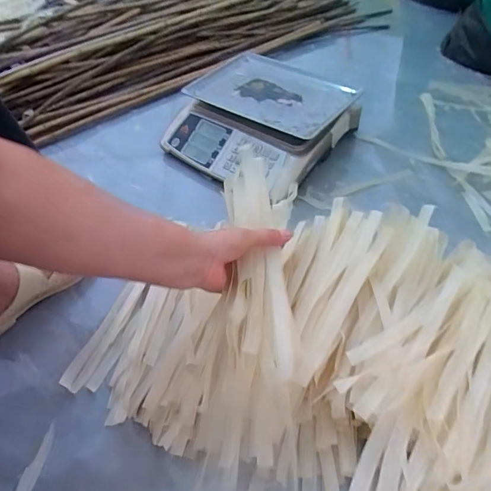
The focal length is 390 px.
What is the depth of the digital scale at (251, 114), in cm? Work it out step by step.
Opposite edges: (182, 89), (333, 148)
True span ≈ 36.8 cm
Span in pixels = √((333 - 182)² + (148 - 89)²) = 162 px
Distance = focal length · true span / span in pixels = 390 · 36.8 / 162 = 88.6 cm
